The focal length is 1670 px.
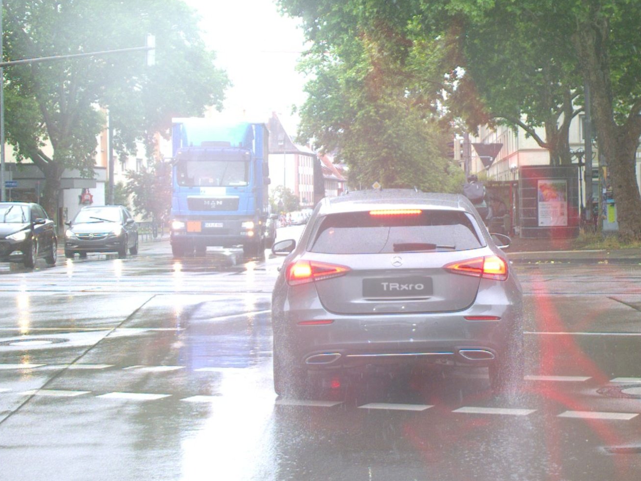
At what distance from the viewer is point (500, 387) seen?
1103cm

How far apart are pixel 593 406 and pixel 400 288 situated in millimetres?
1486

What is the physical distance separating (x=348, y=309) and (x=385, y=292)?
0.93 ft

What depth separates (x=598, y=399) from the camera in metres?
11.1

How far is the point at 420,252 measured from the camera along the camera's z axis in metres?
11.1

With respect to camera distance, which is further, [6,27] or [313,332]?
[6,27]

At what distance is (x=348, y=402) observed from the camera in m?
11.1

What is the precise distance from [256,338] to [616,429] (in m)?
2.43

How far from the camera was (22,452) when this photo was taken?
978 cm

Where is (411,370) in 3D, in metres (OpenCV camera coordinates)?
(0.61, 0.87, 11.23)

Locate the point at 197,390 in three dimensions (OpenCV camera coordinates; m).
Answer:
(-0.80, 0.97, 10.95)

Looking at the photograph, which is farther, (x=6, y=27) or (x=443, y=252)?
(x=6, y=27)

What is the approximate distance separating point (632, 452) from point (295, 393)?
2.54m

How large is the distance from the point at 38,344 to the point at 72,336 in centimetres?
55

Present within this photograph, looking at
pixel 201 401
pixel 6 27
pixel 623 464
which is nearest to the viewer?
pixel 623 464

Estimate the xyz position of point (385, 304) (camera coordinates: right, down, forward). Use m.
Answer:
(0.43, 0.42, 11.10)

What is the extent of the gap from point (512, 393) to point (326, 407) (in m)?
1.24

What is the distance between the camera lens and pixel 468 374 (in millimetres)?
11217

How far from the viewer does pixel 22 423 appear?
10.9 metres

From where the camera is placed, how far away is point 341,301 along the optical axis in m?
11.1

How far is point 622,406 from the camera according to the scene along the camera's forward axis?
11041 mm

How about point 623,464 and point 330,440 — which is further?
point 330,440

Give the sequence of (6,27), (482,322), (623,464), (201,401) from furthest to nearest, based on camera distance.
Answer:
(6,27), (201,401), (482,322), (623,464)
